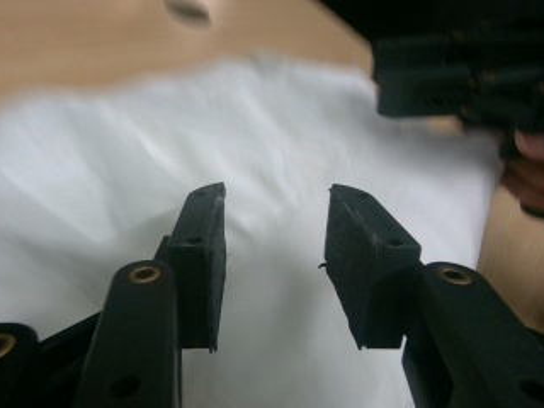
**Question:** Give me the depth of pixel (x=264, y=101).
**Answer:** Somewhere near 31.2 cm.

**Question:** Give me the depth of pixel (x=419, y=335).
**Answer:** Somewhere near 7.5 cm.

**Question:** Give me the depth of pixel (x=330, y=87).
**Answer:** Somewhere near 36.9 cm.

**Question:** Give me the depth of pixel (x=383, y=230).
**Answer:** Somewhere near 8.3 cm.

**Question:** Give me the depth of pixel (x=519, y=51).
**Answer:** Somewhere near 18.8 cm.

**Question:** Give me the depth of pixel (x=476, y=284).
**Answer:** Somewhere near 7.2 cm.

